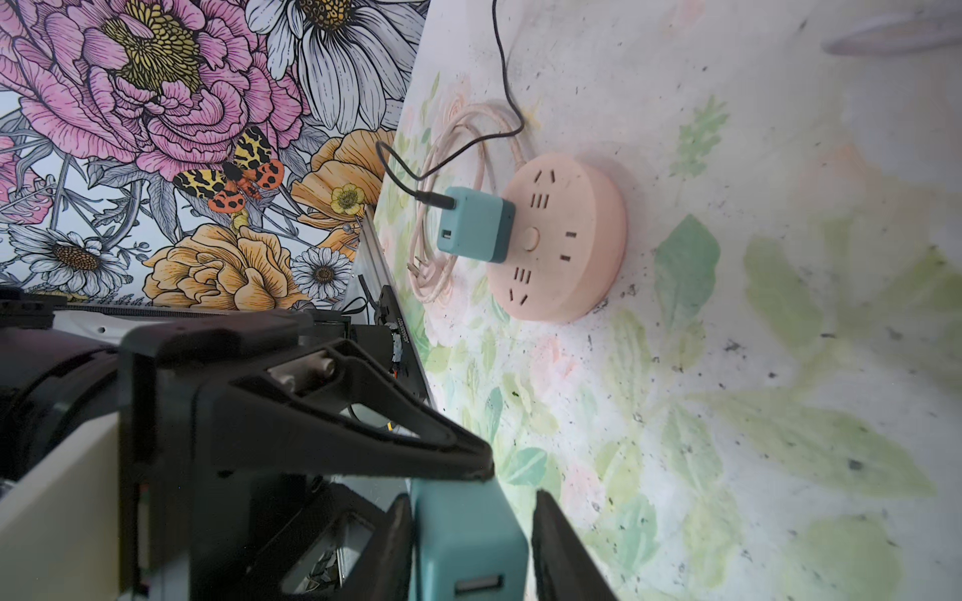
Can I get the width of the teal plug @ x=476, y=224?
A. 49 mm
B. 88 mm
A. 49 mm
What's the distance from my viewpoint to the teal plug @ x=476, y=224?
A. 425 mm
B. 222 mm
B. 222 mm
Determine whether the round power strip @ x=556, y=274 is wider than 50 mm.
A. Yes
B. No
A. Yes
